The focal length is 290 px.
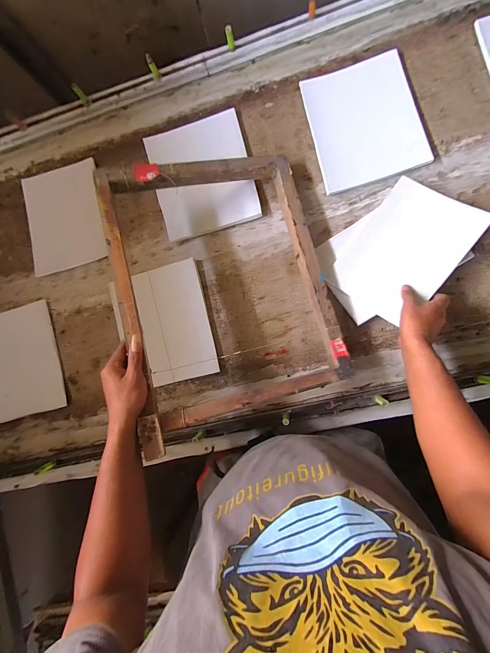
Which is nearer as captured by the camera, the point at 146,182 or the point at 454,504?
the point at 454,504

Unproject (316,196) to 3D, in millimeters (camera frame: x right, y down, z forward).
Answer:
(160, -292, 655)

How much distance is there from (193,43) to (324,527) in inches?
53.17

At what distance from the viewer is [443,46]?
0.623 metres

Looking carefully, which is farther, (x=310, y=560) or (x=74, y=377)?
(x=74, y=377)

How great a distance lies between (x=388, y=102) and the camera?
2.045ft

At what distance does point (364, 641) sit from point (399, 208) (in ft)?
2.147

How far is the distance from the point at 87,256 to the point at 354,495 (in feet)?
2.477

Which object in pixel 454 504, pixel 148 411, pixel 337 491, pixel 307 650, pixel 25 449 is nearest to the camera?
pixel 307 650

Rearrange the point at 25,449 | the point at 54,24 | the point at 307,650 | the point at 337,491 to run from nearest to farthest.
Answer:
the point at 307,650 → the point at 337,491 → the point at 25,449 → the point at 54,24

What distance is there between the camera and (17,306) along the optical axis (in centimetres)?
74.2

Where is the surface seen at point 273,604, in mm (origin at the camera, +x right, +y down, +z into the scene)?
(23, 228, 239)

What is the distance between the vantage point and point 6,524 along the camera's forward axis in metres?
0.966

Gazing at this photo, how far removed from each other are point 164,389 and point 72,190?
1.750 feet

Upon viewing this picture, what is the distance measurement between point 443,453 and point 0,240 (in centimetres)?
105.2

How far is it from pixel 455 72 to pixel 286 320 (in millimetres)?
631

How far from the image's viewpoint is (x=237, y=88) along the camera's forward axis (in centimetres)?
69.3

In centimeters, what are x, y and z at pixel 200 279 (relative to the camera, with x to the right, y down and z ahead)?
(-10.3, -11.0, 68.3)

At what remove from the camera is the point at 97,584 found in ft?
1.231

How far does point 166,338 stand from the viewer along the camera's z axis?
0.550 meters

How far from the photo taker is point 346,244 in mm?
629

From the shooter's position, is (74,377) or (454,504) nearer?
(454,504)

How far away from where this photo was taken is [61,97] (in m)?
1.010
